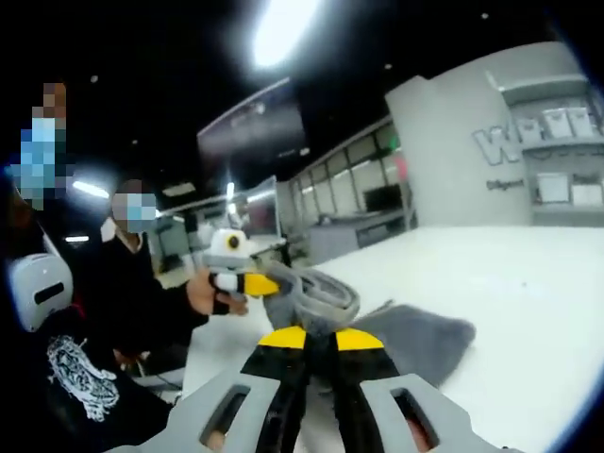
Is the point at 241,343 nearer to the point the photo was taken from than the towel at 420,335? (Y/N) N
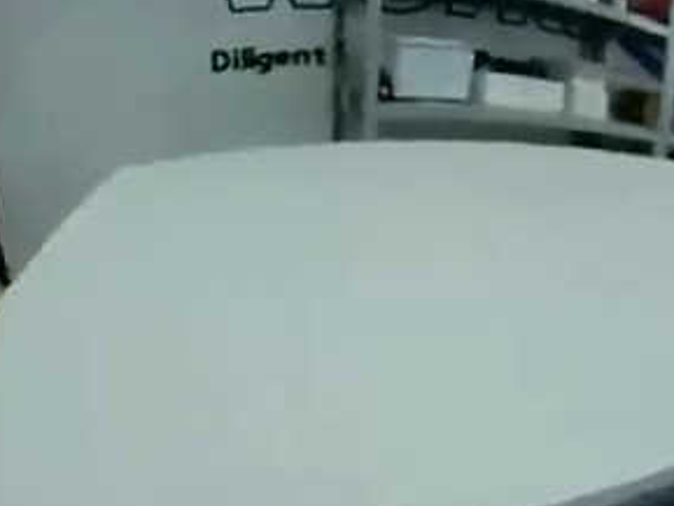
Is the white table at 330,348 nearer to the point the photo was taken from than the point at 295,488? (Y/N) N
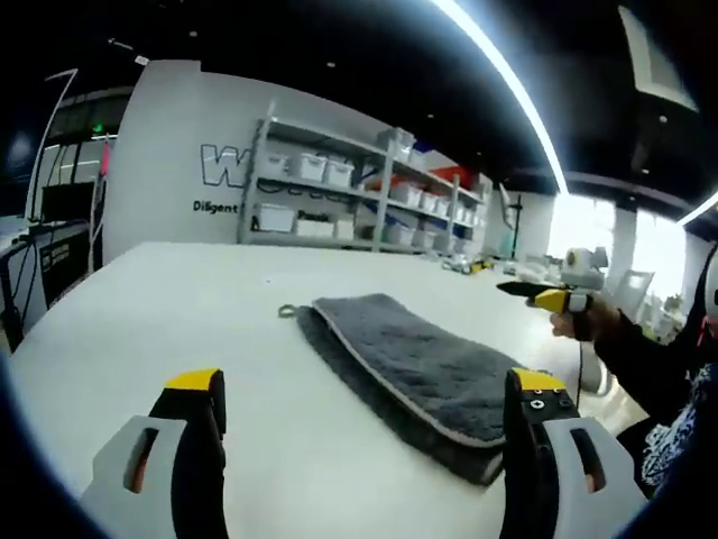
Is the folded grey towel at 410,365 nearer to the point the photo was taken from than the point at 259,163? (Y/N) Y
